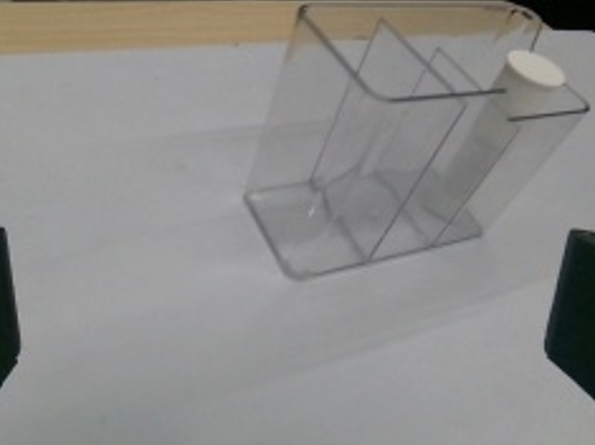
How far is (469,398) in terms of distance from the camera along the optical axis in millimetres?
237

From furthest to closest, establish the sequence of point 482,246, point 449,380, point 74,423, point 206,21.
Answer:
point 206,21, point 482,246, point 449,380, point 74,423

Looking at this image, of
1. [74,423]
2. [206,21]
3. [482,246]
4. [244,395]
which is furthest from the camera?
[206,21]

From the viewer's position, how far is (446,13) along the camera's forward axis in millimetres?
257

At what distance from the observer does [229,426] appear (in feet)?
0.652

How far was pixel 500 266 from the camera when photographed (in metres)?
0.299

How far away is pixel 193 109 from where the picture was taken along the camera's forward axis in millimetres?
321

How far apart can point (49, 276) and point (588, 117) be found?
0.406 m

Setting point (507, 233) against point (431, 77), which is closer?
point (431, 77)

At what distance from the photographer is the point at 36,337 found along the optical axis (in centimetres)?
20.0

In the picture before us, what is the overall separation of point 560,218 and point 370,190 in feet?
0.581

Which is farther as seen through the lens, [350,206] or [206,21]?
[206,21]

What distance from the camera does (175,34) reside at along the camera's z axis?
0.410m

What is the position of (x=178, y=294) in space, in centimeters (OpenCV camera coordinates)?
(-5.1, 3.1, 23.2)

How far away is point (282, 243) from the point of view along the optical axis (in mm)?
267

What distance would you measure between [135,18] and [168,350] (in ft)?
0.963

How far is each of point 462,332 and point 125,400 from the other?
155 mm

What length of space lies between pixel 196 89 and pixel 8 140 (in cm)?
11.5

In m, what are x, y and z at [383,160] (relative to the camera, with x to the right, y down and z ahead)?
(0.031, -0.023, 0.209)

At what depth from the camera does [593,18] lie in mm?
961

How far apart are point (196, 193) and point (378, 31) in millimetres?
114

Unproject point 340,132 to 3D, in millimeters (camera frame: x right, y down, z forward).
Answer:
(16, -33, 209)

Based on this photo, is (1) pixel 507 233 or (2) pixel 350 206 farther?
(1) pixel 507 233
